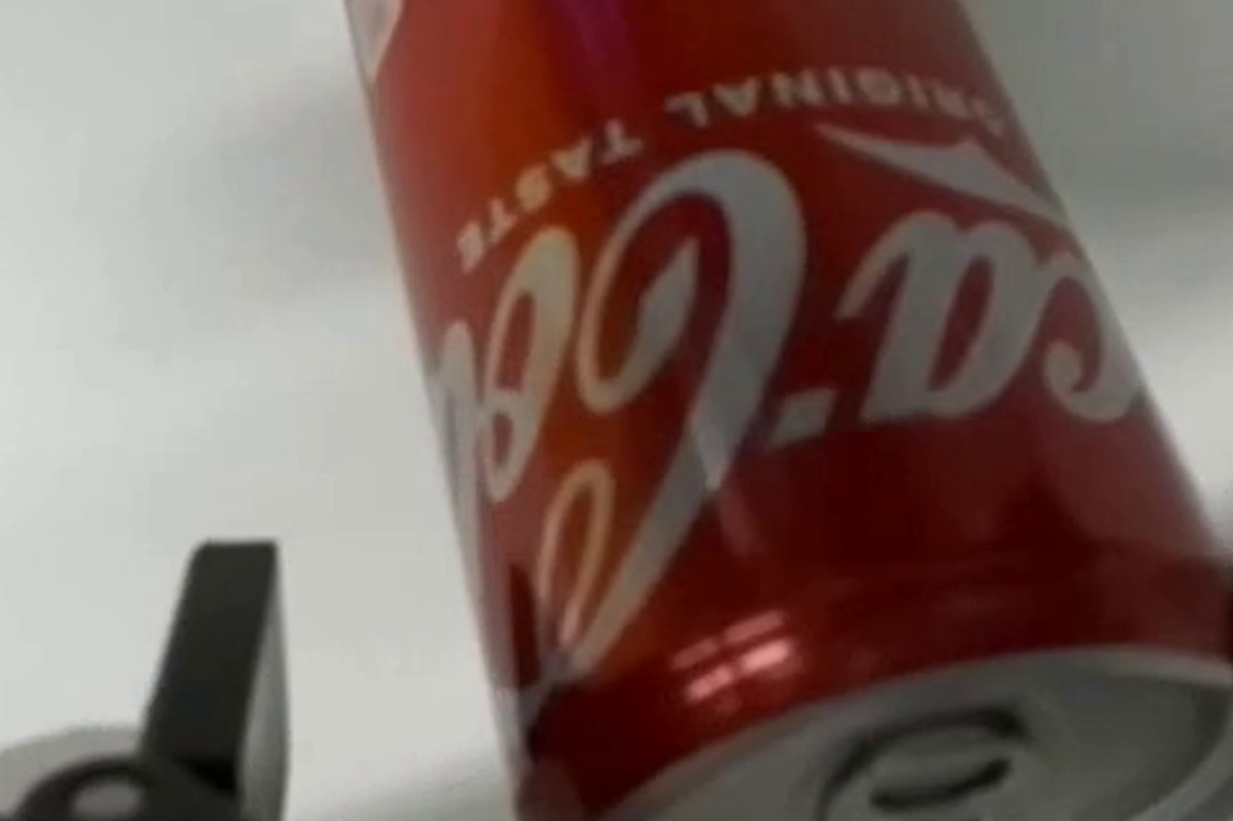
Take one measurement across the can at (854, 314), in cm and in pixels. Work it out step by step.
Actual size ≈ 5.7 cm
Edge pixels: (433, 408), (1089, 263)
Size in the image = √((1089 - 433)² + (408 - 263)²) = 672 px
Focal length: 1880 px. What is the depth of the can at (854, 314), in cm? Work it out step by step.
Depth = focal length · actual size / size in the image = 1880 · 5.7 / 672 = 15.9 cm
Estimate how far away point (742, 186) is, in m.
0.151
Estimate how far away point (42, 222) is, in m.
0.216
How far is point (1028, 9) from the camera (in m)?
0.220
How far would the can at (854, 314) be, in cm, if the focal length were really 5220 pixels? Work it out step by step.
Depth = focal length · actual size / size in the image = 5220 · 5.7 / 672 = 44.3 cm
